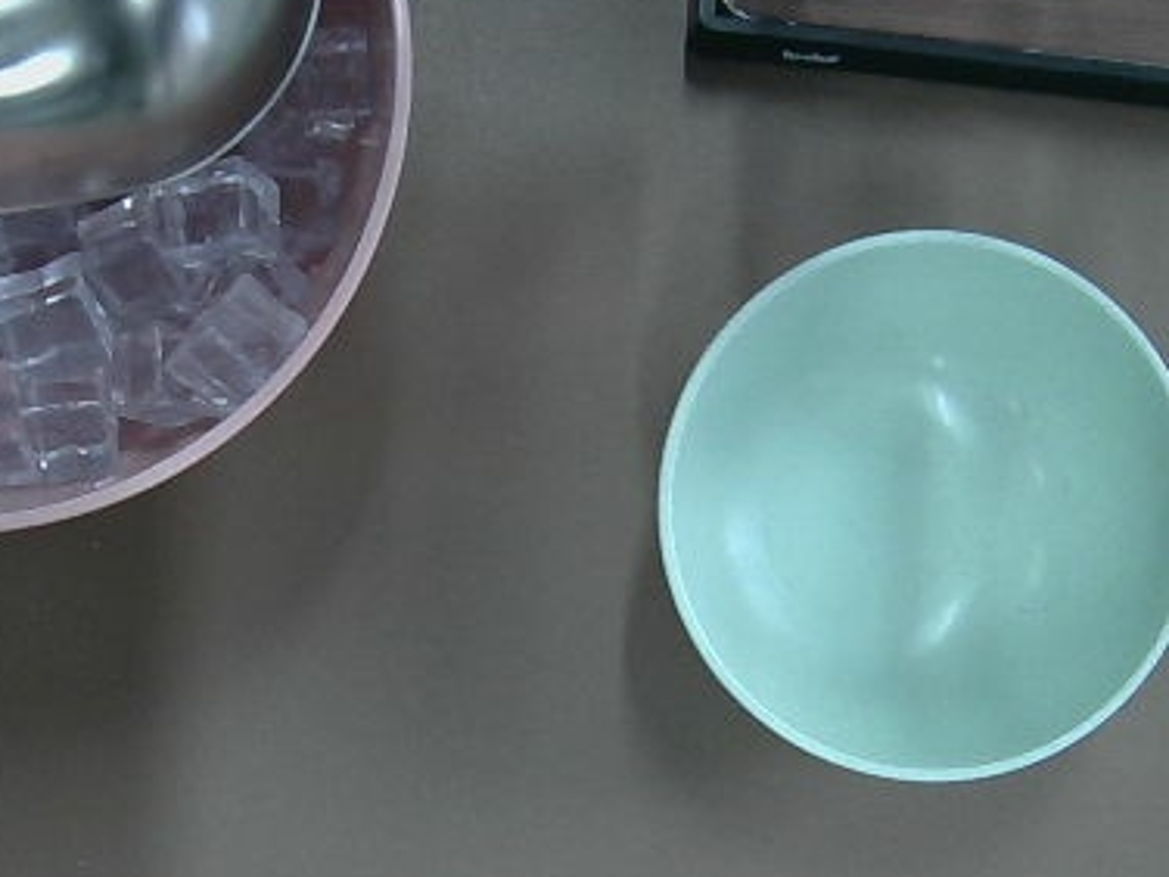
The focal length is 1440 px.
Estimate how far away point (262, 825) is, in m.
0.40
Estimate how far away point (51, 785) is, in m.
0.40
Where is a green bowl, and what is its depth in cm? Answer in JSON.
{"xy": [934, 505], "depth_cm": 40.2}
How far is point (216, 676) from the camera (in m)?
0.40
